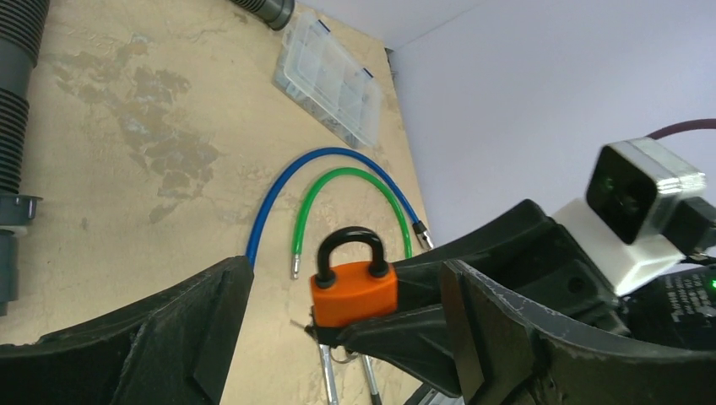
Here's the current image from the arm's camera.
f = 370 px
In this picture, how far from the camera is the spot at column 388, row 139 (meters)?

The camera is 0.756 m from the spot at column 388, row 139.

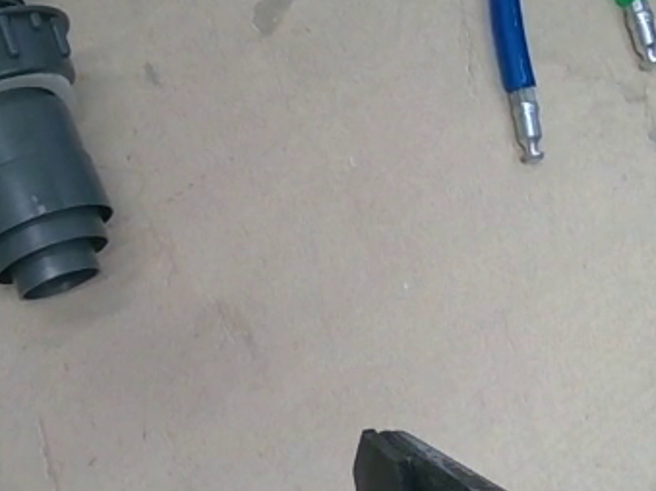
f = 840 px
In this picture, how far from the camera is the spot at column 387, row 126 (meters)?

The camera is 0.379 m from the spot at column 387, row 126.

